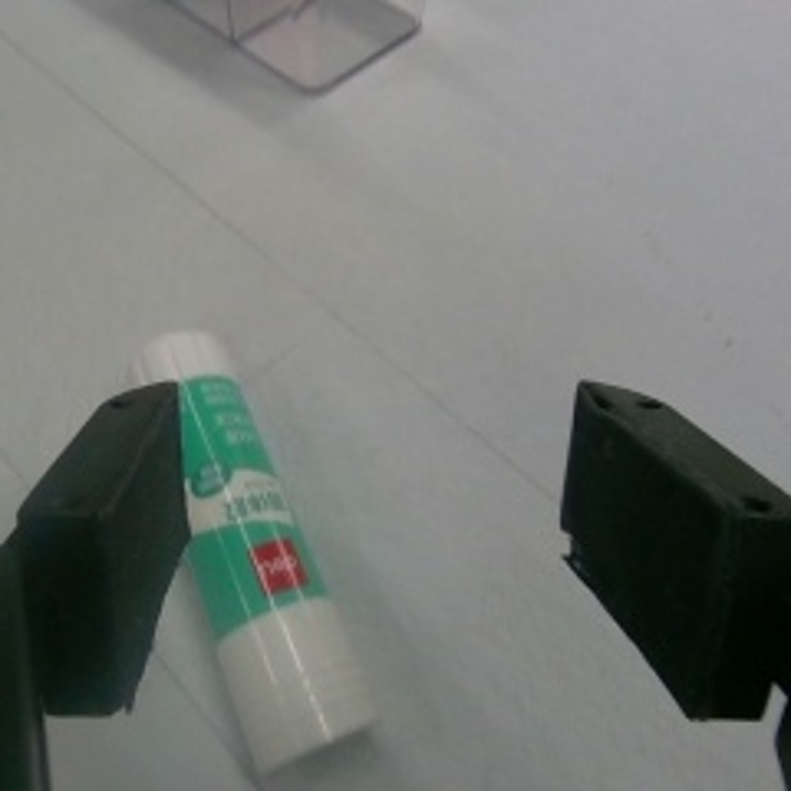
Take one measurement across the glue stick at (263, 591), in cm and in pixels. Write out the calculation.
Physical span ≈ 10.0 cm
Edges: (175, 335), (317, 747)
Span in the image = √((317 - 175)² + (747 - 335)²) = 436 px
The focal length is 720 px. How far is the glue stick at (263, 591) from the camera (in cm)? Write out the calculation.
Depth = focal length · physical span / span in the image = 720 · 10.0 / 436 = 16.5 cm
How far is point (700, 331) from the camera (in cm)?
19.6
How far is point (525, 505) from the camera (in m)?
0.174
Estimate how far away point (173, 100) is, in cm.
25.0
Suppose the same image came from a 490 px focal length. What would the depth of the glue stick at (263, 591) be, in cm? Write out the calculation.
Depth = focal length · physical span / span in the image = 490 · 10.0 / 436 = 11.2 cm
